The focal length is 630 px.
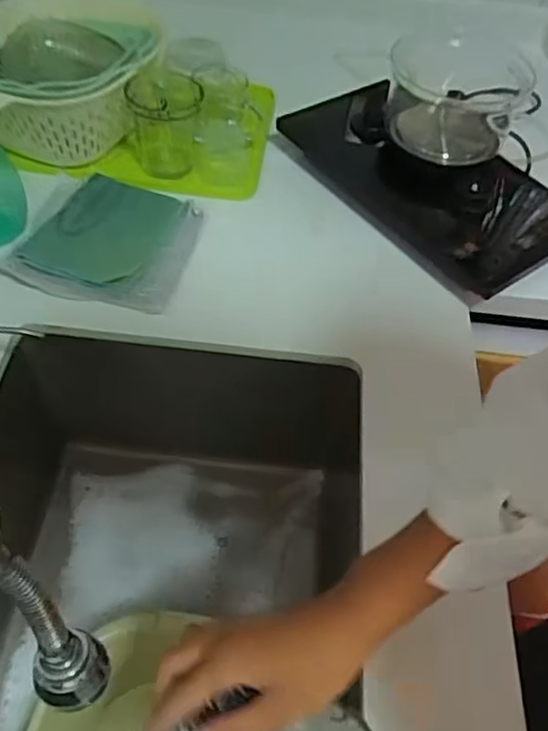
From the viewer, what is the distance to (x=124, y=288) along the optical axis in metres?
0.665

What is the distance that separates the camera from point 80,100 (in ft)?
2.301

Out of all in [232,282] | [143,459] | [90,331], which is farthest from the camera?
[143,459]

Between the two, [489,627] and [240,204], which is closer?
[489,627]

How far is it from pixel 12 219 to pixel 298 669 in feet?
1.906

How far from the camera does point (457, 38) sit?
1.115 m

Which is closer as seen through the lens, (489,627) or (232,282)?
(489,627)

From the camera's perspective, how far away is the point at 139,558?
0.700 meters

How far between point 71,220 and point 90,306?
5.23 inches

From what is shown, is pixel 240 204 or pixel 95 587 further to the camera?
pixel 240 204

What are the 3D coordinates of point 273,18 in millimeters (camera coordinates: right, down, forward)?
(-2, -597, 1118)

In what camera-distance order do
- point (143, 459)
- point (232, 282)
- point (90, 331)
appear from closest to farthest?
1. point (90, 331)
2. point (232, 282)
3. point (143, 459)

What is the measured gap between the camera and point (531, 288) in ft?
2.334

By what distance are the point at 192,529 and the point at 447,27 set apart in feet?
3.133

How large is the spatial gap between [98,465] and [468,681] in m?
0.510

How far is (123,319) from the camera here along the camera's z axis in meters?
0.644

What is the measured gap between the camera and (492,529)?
0.320 meters

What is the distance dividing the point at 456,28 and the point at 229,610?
1011 millimetres

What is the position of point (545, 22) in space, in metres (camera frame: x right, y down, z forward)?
(0.459, -0.578, 1.088)

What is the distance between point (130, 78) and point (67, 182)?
13.9cm

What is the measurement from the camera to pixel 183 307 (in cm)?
68.1

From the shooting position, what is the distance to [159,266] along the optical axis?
70.3 cm

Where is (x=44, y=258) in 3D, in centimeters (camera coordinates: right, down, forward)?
(-24.5, -11.3, 68.5)
